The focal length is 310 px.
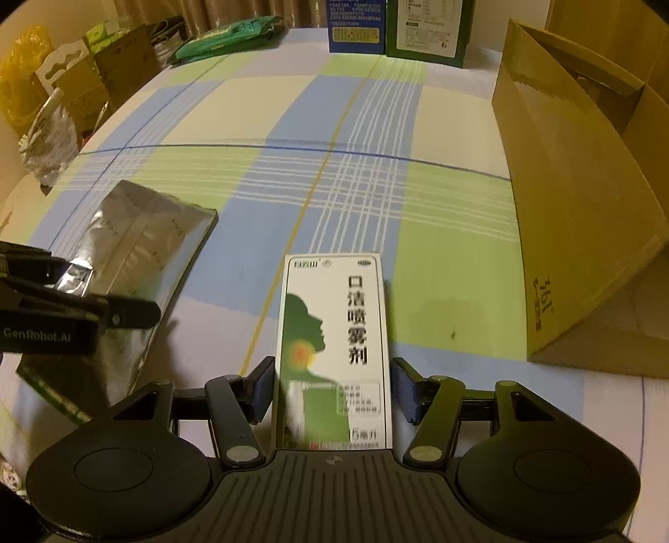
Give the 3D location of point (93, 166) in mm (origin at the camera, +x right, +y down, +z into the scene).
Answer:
(-332, -172, 314)

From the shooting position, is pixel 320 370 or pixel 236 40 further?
pixel 236 40

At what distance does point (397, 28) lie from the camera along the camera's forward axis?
0.34 meters

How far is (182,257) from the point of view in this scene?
204 millimetres

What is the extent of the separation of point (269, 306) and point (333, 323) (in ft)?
0.24

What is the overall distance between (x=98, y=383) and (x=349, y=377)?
14.8 centimetres

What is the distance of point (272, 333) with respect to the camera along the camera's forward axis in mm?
190

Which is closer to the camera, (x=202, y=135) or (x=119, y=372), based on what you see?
(x=119, y=372)

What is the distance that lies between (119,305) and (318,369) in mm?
118

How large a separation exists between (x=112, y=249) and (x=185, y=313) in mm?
68

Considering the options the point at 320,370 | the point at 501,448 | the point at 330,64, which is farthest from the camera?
the point at 330,64

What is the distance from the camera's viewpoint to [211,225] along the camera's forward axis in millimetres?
238

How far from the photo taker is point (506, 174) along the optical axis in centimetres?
25.1

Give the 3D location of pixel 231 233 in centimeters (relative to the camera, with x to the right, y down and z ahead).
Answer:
(-7.9, -4.4, 23.2)

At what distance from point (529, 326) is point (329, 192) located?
0.597 ft

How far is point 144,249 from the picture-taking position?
0.18 m

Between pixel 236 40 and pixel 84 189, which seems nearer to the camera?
pixel 84 189

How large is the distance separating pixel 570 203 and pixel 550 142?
0.185ft

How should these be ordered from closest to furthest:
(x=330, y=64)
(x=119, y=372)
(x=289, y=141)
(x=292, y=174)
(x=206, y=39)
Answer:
(x=119, y=372) → (x=292, y=174) → (x=289, y=141) → (x=330, y=64) → (x=206, y=39)

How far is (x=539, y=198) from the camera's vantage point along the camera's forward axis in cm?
17.8

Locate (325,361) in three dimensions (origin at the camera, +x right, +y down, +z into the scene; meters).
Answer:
(-0.003, 0.030, 0.128)

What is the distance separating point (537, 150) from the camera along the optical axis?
0.18 metres

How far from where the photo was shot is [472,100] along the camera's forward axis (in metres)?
0.32
